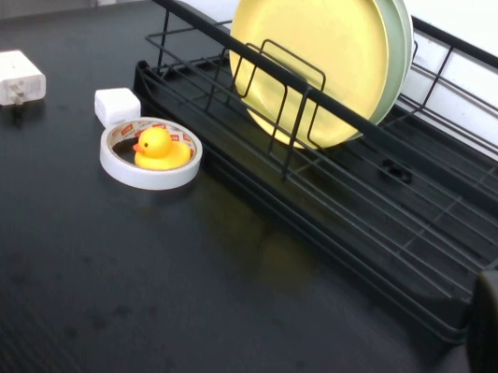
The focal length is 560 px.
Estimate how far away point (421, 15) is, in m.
0.711
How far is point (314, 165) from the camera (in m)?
0.559
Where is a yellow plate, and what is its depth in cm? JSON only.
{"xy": [305, 4], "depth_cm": 57.9}
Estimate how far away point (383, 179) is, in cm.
59.5
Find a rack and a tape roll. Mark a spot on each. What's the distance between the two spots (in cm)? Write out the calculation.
Rack: pixel (422, 204), depth ≈ 57.6 cm
Tape roll: pixel (123, 171), depth ≈ 49.7 cm
Gap in the image plane ≈ 28.2 cm
Depth gap = 57.6 − 49.7 = 7.9 cm
Distance = √(gap in the image plane² + depth gap²) = √(28.2² + 7.9²) = 29.3 cm
